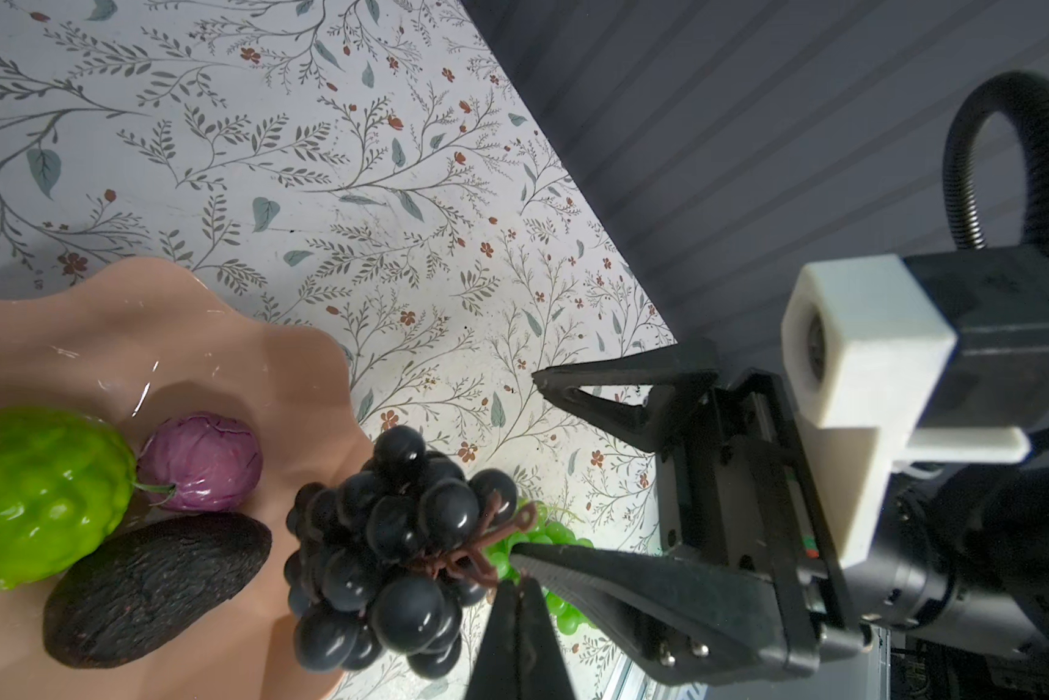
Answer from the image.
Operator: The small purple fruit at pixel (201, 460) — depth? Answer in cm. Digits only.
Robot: 21.8
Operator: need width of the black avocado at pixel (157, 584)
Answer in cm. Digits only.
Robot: 5.4
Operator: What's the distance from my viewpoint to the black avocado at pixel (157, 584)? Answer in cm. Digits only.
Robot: 19.8
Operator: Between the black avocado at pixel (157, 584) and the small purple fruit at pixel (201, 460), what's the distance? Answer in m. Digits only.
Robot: 0.056
